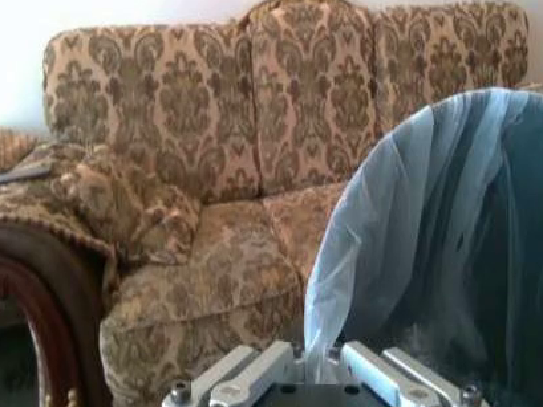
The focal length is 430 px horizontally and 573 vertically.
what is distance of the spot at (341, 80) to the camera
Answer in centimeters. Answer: About 174.2 centimeters.
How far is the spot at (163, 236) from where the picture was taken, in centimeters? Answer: About 126.0 centimeters.
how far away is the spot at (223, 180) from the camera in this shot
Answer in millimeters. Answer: About 1657 millimeters.
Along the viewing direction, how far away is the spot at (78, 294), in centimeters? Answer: About 109.8 centimeters.
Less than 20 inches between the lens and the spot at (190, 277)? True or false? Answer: False.
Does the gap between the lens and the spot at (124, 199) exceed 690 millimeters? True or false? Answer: True.
